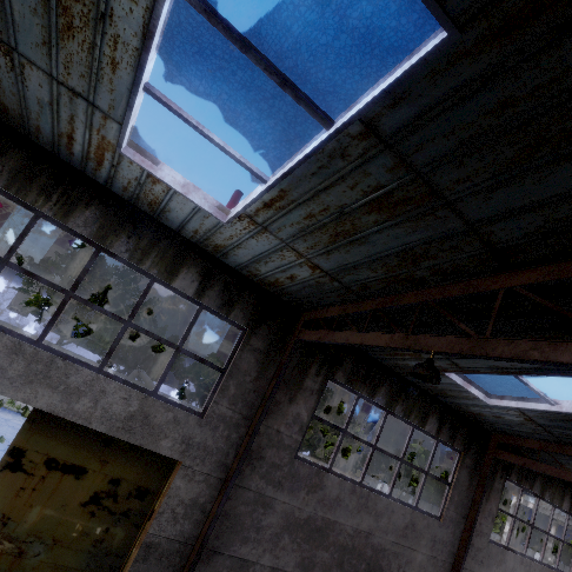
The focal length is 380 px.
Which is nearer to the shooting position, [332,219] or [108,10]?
[108,10]

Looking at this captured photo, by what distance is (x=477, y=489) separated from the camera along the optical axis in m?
11.3

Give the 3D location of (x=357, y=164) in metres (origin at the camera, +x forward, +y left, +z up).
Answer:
(4.30, -0.79, 1.34)

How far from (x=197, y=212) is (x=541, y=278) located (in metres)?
5.20

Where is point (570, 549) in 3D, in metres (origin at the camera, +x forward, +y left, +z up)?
(63.24, -49.40, -45.91)

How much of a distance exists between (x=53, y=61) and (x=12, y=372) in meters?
4.75

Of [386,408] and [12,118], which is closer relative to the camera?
[12,118]

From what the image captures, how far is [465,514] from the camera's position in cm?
1103

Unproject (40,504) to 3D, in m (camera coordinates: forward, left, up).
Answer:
(6.34, 4.31, -3.85)

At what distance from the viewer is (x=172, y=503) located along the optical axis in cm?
716

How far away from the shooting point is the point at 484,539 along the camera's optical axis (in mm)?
11352

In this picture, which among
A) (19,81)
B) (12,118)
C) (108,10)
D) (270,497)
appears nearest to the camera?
(108,10)

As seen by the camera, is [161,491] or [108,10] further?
[161,491]

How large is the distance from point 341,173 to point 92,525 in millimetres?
7466

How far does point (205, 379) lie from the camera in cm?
2646

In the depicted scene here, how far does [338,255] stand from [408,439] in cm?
682

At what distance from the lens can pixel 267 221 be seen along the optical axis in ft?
19.8

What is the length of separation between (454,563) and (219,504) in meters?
8.04

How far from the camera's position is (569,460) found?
11357 mm

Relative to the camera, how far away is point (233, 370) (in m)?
7.99

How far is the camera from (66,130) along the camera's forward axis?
596 centimetres

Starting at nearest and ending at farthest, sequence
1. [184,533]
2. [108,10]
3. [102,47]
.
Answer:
[108,10], [102,47], [184,533]

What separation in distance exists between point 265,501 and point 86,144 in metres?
7.80
